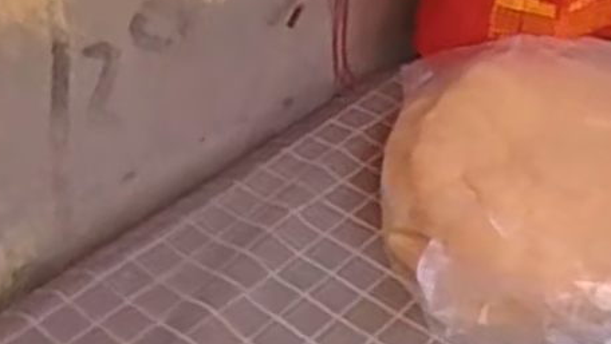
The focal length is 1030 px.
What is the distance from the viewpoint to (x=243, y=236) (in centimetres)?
94.9

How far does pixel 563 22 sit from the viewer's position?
109.8 centimetres

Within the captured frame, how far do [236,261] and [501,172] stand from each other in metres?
0.264

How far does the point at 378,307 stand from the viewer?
87.0 centimetres

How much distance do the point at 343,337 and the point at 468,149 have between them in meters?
0.245

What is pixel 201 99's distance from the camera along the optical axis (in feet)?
3.567

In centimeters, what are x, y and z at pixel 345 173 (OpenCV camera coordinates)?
(3.9, 0.1, 101.8)

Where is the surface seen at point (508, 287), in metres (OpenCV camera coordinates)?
(0.165, 0.093, 0.833)

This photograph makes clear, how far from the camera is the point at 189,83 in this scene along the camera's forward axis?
1.071 meters

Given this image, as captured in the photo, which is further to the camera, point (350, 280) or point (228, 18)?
point (228, 18)

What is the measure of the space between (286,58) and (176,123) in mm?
157

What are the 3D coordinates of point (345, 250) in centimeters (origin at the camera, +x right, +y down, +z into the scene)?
(3.6, 7.1, 92.6)

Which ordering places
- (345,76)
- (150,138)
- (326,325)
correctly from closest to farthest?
1. (326,325)
2. (150,138)
3. (345,76)

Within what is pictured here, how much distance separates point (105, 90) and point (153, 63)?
0.191ft

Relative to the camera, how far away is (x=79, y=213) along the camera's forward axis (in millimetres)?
1025

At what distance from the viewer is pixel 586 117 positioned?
0.995 meters

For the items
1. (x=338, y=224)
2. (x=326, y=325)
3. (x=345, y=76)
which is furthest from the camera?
(x=345, y=76)

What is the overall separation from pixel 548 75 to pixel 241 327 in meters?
0.408

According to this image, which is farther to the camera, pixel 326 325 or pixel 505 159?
pixel 505 159

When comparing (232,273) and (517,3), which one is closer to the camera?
(232,273)

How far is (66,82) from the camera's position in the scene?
38.15 inches

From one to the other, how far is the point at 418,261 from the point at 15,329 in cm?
34.6

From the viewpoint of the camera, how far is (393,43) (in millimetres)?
1265
